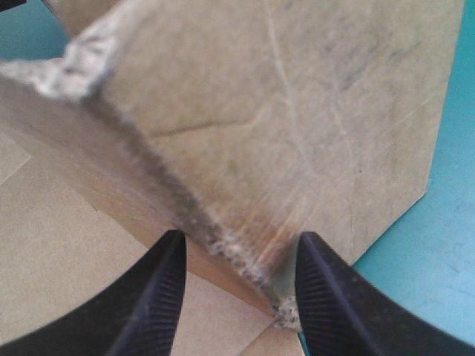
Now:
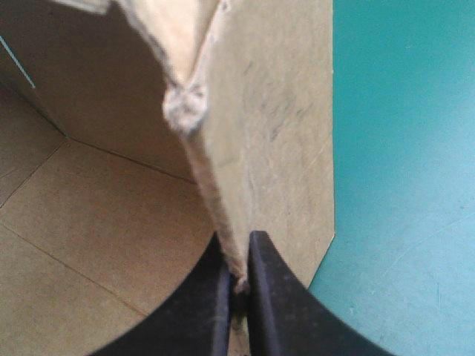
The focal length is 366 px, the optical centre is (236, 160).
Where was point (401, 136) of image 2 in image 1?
out of view
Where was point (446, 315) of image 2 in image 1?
out of view
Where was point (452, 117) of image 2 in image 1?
out of view
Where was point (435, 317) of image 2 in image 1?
out of view
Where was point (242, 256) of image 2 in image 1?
moved
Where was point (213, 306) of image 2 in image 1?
on the gripper
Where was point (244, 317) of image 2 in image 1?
on the gripper
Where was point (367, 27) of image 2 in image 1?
out of view
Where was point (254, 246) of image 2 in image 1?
on the gripper
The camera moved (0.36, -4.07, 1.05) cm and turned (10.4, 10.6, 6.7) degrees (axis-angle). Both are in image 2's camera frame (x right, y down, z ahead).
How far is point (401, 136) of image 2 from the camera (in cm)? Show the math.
Same point in image 1: out of view, so can't triangulate
Estimated depth: about 25.7 cm
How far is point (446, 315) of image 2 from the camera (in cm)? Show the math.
Same point in image 1: out of view, so can't triangulate
Estimated depth: about 19.3 cm
